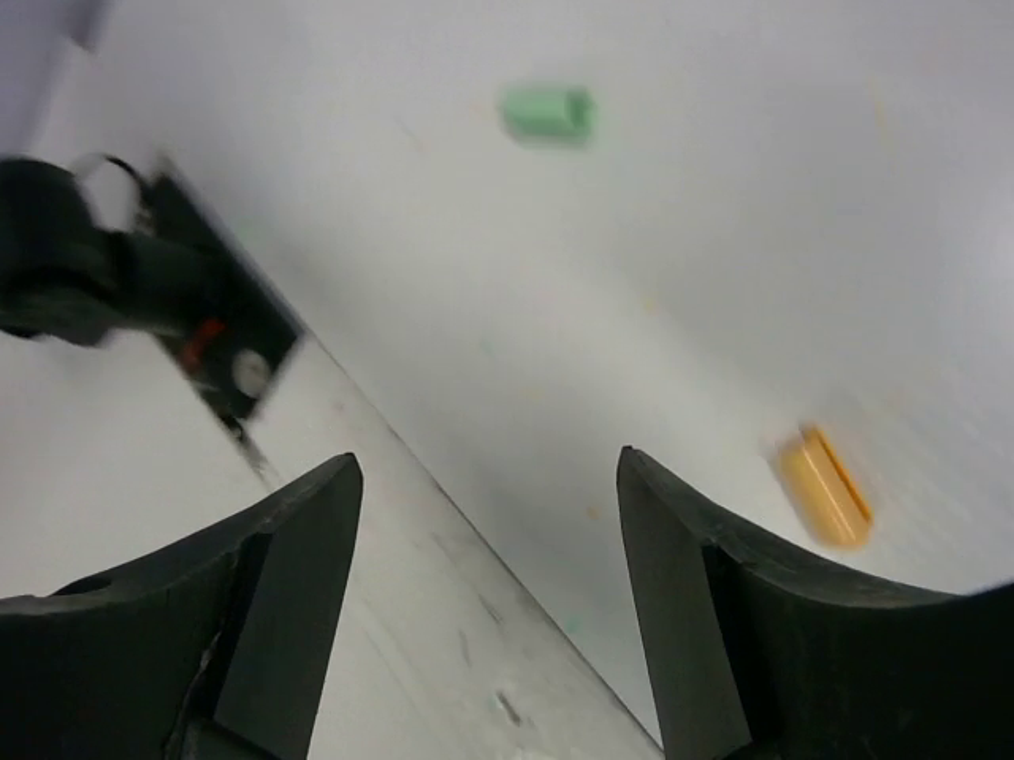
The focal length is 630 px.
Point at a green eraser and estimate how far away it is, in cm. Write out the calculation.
Location: (536, 111)
Opposite edges: (499, 110), (592, 115)
Apparent size = √((592 − 499)² + (115 − 110)²) = 93 px
Real size ≈ 4.5 cm
Depth = focal length × real size / apparent size = 630 × 4.5 / 93 = 30.5 cm
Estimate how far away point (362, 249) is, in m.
0.360
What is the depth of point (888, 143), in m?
0.228
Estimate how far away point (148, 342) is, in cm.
47.3
